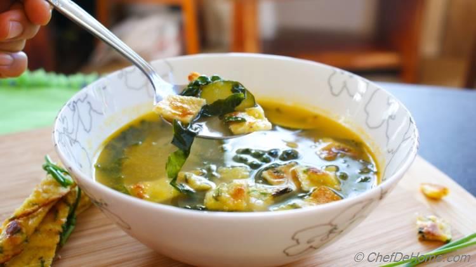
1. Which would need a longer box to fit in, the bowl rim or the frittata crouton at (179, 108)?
The bowl rim
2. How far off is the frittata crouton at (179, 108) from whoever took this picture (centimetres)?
37.8 cm
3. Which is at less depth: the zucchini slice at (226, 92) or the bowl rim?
The bowl rim
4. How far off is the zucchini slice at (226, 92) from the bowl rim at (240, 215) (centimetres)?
11.1 cm
